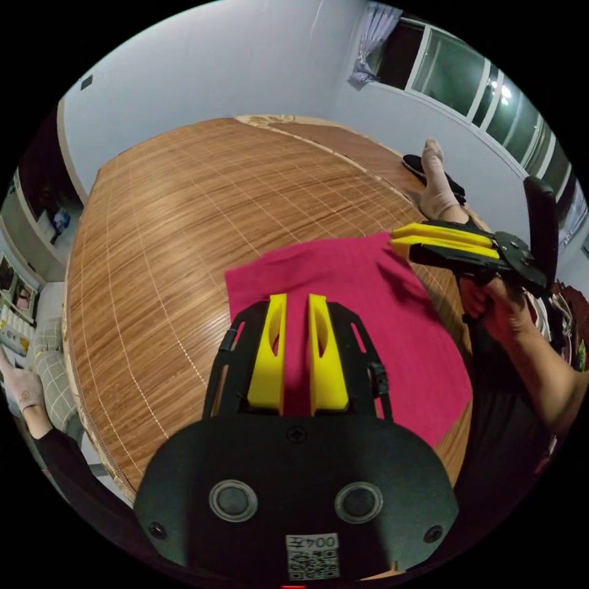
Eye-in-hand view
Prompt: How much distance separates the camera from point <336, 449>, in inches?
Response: 1.6 in

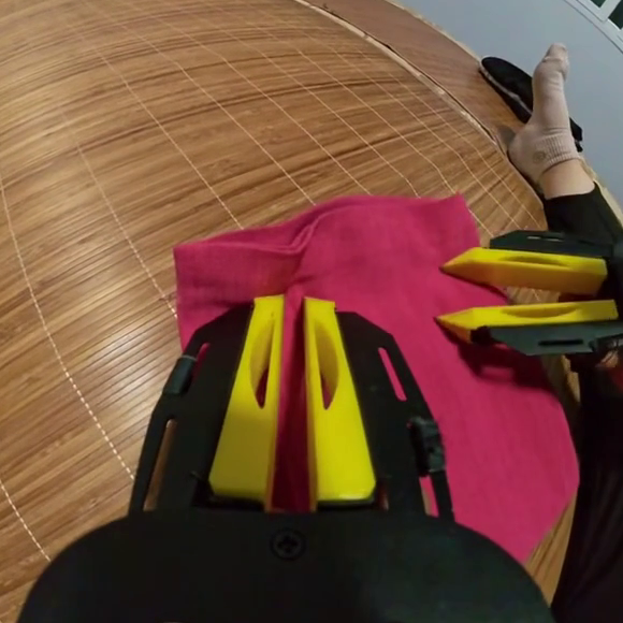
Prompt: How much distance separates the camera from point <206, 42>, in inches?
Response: 11.5 in

